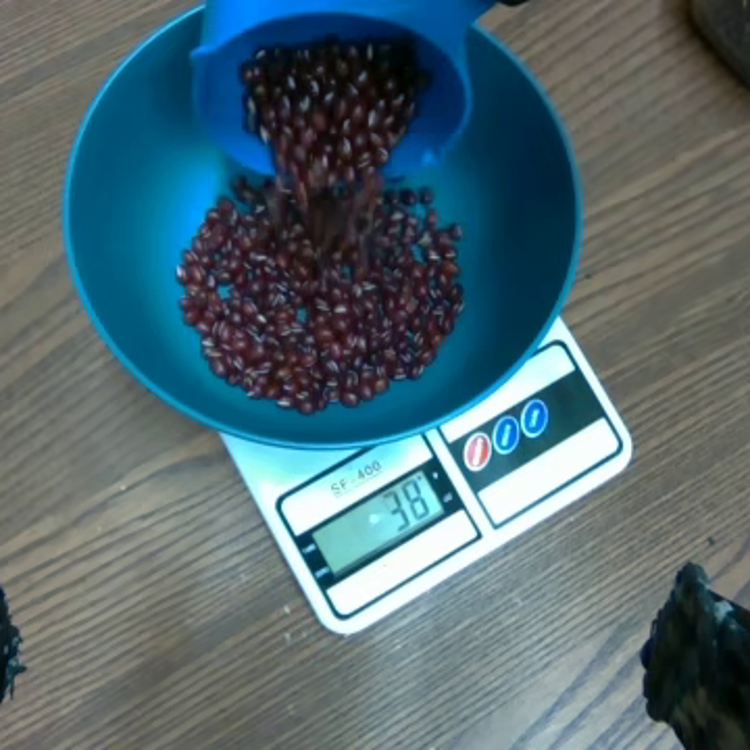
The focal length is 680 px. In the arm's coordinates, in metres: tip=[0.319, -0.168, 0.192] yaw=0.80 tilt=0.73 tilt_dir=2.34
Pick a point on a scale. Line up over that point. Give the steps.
Scale: pixel (386, 513)
Going straight down, the gripper lands at: (326, 585)
Error right in the picture ~ 0.024 m
Error up in the picture ~ 0.029 m
Picture right, in the arm's axes = (cos(yaw), sin(yaw)) = (cos(0.80), sin(0.80)) = (0.697, 0.717)
Picture up, in the arm's axes = (-sin(yaw), cos(yaw)) = (-0.717, 0.697)
Move = error right * picture right + error up * picture up = 0.024 * (0.697, 0.717) + 0.029 * (-0.717, 0.697) = (-0.004, 0.037) m
Target = tip + move = (0.319, -0.168) + (-0.004, 0.037) = (0.315, -0.131) m
Length of the move = sqrt((-0.004)**2 + 0.037**2) = 0.037 m
Lined up to begin with (within 0.02 m)? 0.037 >= 0.02, so no
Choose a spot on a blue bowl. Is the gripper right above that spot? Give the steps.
Blue bowl: pixel (148, 169)
Going straight down, the gripper lands at: (326, 585)
Error right in the picture ~ -0.070 m
Error up in the picture ~ 0.152 m
Picture right, in the arm's axes = (cos(yaw), sin(yaw)) = (cos(0.80), sin(0.80)) = (0.697, 0.717)
Picture up, in the arm's axes = (-sin(yaw), cos(yaw)) = (-0.717, 0.697)
Move = error right * picture right + error up * picture up = -0.070 * (0.697, 0.717) + 0.152 * (-0.717, 0.697) = (-0.158, 0.056) m
Target = tip + move = (0.319, -0.168) + (-0.158, 0.056) = (0.161, -0.112) m
Length of the move = sqrt((-0.158)**2 + 0.056**2) = 0.168 m
Lined up (within 0.02 m)? 0.168 >= 0.02, so no
